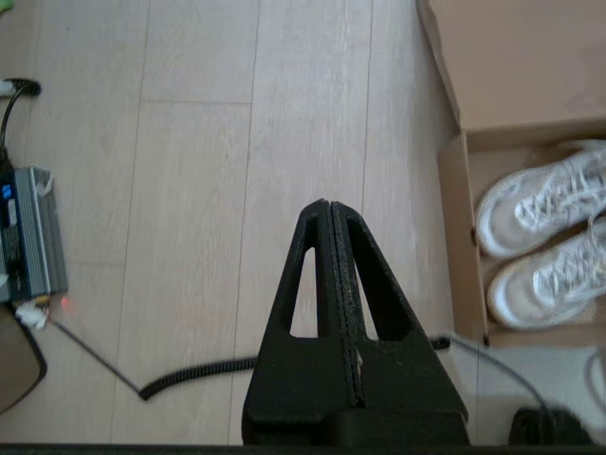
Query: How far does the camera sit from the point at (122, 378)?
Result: 701 mm
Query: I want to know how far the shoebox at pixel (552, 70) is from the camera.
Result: 636 mm
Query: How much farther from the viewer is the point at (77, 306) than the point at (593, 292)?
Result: 100 mm
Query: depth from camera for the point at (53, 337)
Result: 713 mm
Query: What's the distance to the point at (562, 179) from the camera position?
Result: 634 mm
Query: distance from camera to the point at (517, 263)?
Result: 656 mm
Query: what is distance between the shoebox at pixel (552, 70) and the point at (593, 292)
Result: 343 mm
